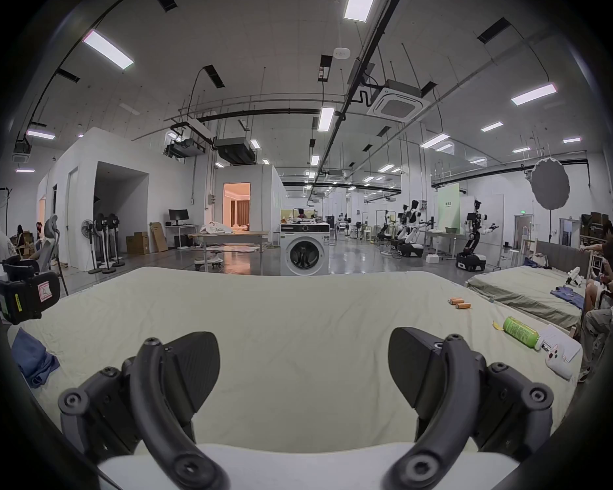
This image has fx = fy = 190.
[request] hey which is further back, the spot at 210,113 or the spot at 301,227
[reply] spot at 210,113
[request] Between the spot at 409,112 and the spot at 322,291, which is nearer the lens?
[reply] spot at 322,291
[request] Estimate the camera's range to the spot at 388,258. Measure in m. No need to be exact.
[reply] 4.6
